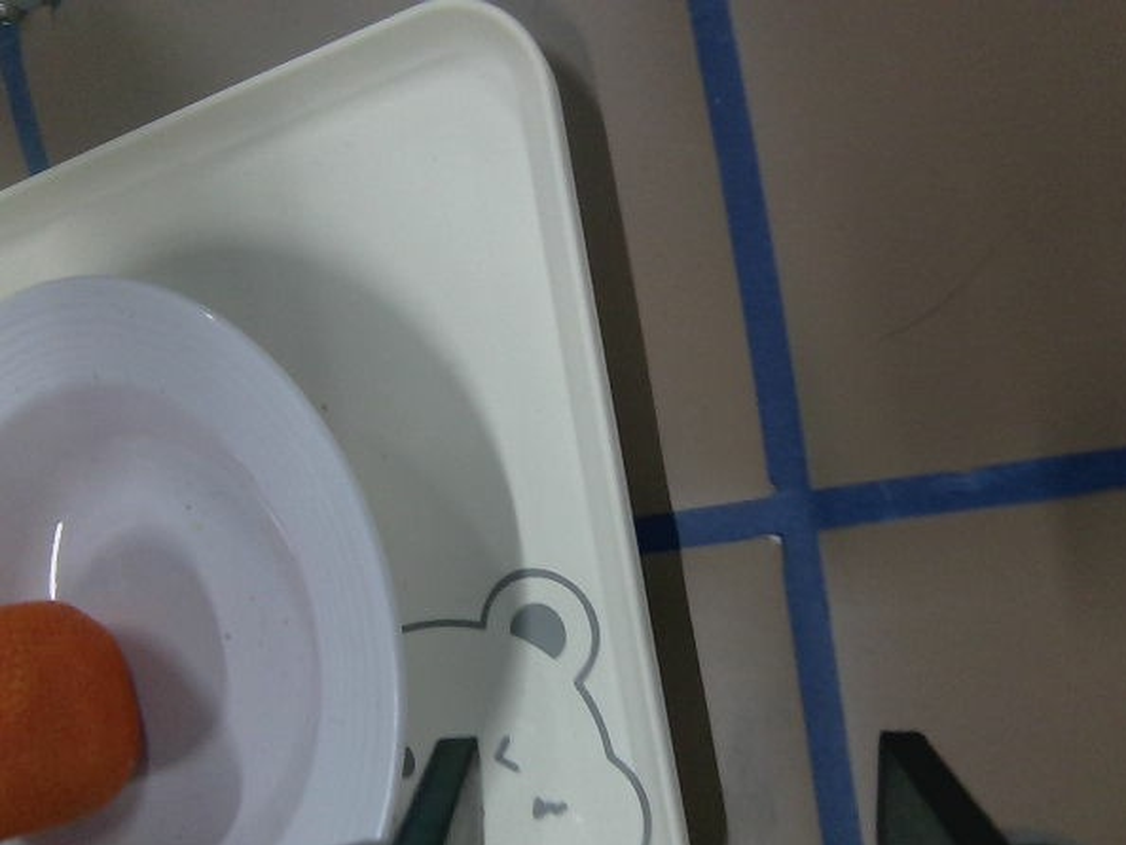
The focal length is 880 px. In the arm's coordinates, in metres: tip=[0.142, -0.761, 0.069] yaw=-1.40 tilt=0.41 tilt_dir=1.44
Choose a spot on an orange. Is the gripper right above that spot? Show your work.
Orange: at (69, 709)
Going straight down, the gripper lands at: (757, 697)
Offset right in the picture ≈ -0.193 m
Offset up in the picture ≈ -0.010 m
Picture right, in the arm's axes = (cos(yaw), sin(yaw)) = (cos(-1.40), sin(-1.40)) = (0.170, -0.985)
Picture up, in the arm's axes = (-sin(yaw), cos(yaw)) = (0.985, 0.170)
Move = offset right × picture right + offset up × picture up = -0.193 × (0.170, -0.985) + (-0.010) × (0.985, 0.170) = (-0.043, 0.188) m
Goal = tip + move = (0.142, -0.761) + (-0.043, 0.188) = (0.099, -0.573) m
Distance to move = √((-0.043)² + 0.188²) = 0.193 m
Lined up (within 0.02 m)? 0.193 ≥ 0.02, so no
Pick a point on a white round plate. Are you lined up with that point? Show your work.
White round plate: at (182, 503)
Going straight down, the gripper lands at: (757, 697)
Offset right in the picture ≈ -0.168 m
Offset up in the picture ≈ 0.049 m
Picture right, in the arm's axes = (cos(yaw), sin(yaw)) = (cos(-1.40), sin(-1.40)) = (0.170, -0.985)
Picture up, in the arm's axes = (-sin(yaw), cos(yaw)) = (0.985, 0.170)
Move = offset right × picture right + offset up × picture up = -0.168 × (0.170, -0.985) + 0.049 × (0.985, 0.170) = (0.020, 0.174) m
Goal = tip + move = (0.142, -0.761) + (0.020, 0.174) = (0.162, -0.587) m
Distance to move = √(0.020² + 0.174²) = 0.175 m
Lined up (within 0.02 m)? 0.175 ≥ 0.02, so no
